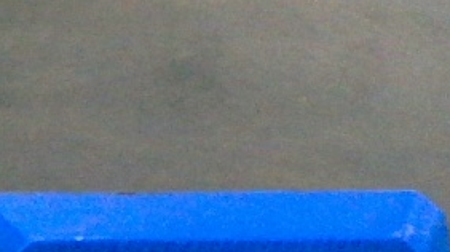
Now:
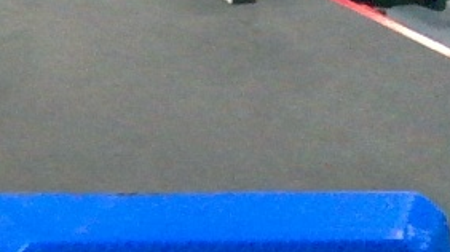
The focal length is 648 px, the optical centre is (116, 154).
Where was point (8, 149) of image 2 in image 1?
[380, 138]
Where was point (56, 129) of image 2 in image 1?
[421, 131]
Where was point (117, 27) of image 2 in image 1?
out of view
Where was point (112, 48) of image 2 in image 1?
out of view
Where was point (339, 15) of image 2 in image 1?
out of view
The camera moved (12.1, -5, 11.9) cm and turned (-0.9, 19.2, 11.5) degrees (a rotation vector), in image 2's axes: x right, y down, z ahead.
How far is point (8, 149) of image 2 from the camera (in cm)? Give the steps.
In image 1: (380, 138)
Lens distortion: small
With the camera's turn undone = (380, 138) rotated by (0.9, -19.2, -11.5) degrees = (142, 102)
Disparity in x = 142 - 8 = 134 px
Pixels from centre = 142 - 116 = 26 px
Depth = (focal length × move right - pixels from centre × move ahead) / disparity = (648 × 12.1 - 26 × 11.9) / 134 = (7840.8 - 309.4) / 134 = 7531.4 / 134 = 56.2 cm
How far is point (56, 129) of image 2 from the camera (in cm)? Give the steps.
In image 1: (421, 131)
Lens distortion: small
With the camera's turn undone = (421, 131) rotated by (0.9, -19.2, -11.5) degrees = (175, 89)
Disparity in x = 175 - 56 = 119 px
Pixels from centre = 175 - 116 = 59 px
Depth = (focal length × move right - pixels from centre × move ahead) / disparity = (648 × 12.1 - 59 × 11.9) / 119 = (7840.8 - 702.1) / 119 = 7138.7 / 119 = 60.0 cm
